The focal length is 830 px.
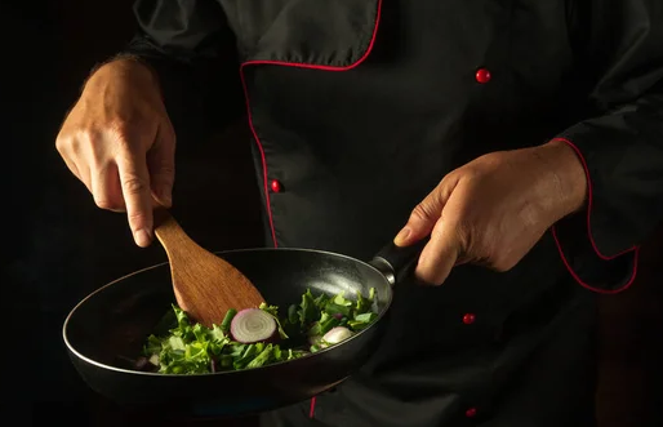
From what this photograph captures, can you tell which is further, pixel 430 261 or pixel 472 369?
pixel 472 369

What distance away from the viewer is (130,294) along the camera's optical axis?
2.76 feet

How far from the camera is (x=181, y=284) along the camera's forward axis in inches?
33.0

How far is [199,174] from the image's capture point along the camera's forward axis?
1427 millimetres

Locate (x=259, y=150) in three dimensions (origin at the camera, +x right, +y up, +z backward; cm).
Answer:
(-9, 8, -104)

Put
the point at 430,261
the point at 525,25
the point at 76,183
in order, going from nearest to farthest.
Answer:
the point at 430,261 → the point at 525,25 → the point at 76,183

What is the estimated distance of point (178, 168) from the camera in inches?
55.9

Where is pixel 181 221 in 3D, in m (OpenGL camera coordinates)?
(-0.26, -0.01, -1.42)

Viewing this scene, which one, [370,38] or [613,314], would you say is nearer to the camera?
[370,38]

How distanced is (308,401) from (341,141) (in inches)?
12.6

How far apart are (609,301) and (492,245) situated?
2.26 ft

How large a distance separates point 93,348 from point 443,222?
13.5 inches

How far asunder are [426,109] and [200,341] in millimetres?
347

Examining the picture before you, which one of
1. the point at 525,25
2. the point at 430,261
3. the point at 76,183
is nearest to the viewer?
the point at 430,261

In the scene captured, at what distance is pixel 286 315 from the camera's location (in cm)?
88

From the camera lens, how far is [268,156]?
1016mm

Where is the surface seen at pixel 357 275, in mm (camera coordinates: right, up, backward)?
(26, -62, -827)

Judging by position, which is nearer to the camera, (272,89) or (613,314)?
(272,89)

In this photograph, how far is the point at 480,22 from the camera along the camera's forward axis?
865 mm

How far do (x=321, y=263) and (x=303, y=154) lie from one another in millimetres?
168

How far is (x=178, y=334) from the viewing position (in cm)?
80

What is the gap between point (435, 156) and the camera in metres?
0.91

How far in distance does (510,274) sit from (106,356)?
0.45 metres
